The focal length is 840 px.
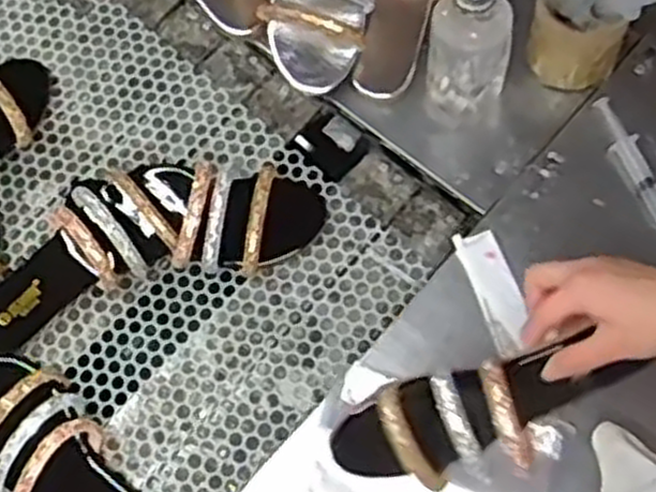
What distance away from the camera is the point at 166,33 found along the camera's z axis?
875mm

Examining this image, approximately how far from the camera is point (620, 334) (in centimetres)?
53.9

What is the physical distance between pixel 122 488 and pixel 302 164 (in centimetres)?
33.5

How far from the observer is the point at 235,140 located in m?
0.828

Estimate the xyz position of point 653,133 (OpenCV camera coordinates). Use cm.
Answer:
(29.9, -10.4, 75.8)

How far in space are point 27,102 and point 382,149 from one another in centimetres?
36.2

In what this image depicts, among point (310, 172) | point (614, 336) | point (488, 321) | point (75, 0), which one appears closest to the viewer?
point (614, 336)

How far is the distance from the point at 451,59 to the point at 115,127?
357mm

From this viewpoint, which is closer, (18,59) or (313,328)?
(313,328)

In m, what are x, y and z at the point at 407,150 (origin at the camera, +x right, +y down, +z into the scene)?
(0.075, -0.089, 0.776)

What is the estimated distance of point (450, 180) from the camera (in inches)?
30.11

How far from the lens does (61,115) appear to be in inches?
33.63

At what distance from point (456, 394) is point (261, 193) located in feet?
0.970

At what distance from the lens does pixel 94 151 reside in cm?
84.1

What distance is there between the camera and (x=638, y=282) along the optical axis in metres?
0.531

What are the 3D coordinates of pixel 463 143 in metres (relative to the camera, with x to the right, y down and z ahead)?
(0.127, -0.096, 0.777)

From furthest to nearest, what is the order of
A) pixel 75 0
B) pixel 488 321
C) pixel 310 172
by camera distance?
1. pixel 75 0
2. pixel 310 172
3. pixel 488 321

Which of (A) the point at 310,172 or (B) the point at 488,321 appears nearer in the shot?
(B) the point at 488,321

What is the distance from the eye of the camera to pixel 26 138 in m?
0.832

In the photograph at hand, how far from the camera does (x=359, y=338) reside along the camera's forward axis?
29.97 inches

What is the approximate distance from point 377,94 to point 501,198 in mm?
152
